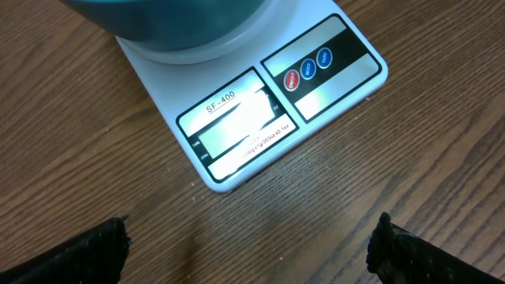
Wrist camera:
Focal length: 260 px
Q1. Where along the depth axis is the white scale @ (x=245, y=102), counting from the camera?
A) 607 millimetres
B) 330 millimetres
C) 98 millimetres
D) 179 millimetres
A1. D)

Q2. How far does the white scale @ (x=245, y=102) sit to either side of the jaws?
A2. Left: 5 millimetres.

